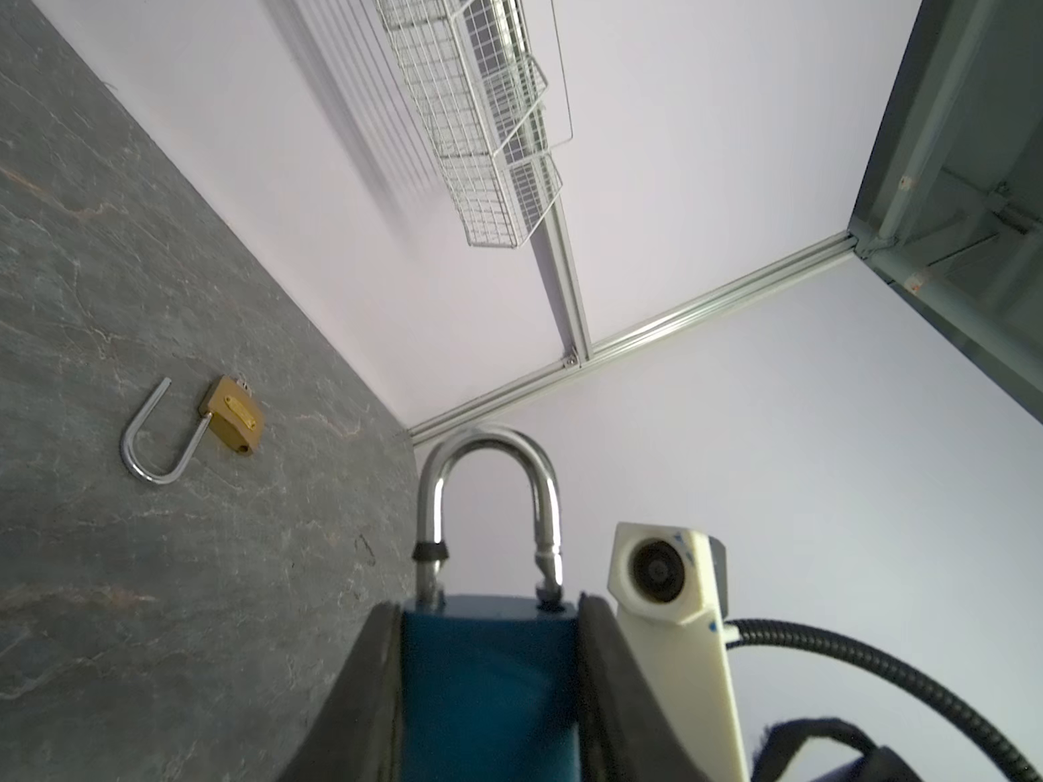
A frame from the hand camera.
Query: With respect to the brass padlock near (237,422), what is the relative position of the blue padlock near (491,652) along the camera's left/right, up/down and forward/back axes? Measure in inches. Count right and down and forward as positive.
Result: 8.3, 0.4, -11.9
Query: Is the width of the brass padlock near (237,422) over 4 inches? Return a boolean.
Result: False
